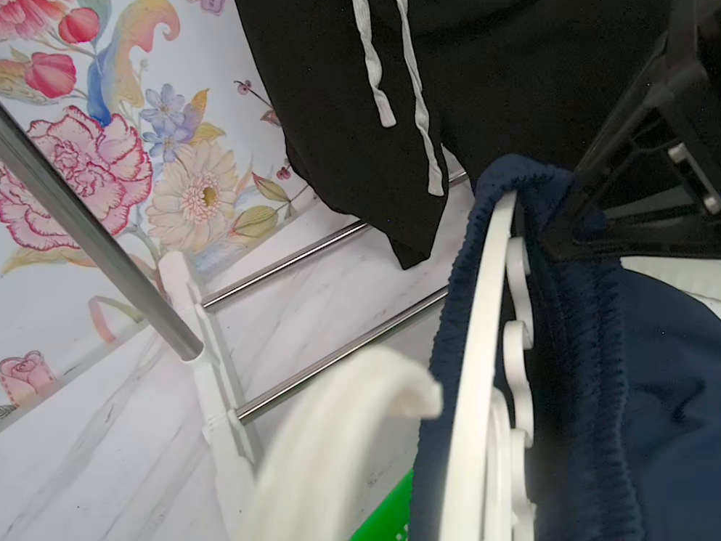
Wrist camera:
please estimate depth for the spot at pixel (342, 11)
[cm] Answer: Estimated at 43.7 cm.
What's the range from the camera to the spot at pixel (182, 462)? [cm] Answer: It's roughly 49.7 cm from the lens.
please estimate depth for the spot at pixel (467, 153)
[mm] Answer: Roughly 480 mm.
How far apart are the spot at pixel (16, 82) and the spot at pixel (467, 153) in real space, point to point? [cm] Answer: About 43.2 cm.
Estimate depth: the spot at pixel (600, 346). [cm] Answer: It's roughly 18.0 cm from the lens.
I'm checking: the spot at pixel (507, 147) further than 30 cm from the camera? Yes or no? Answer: yes
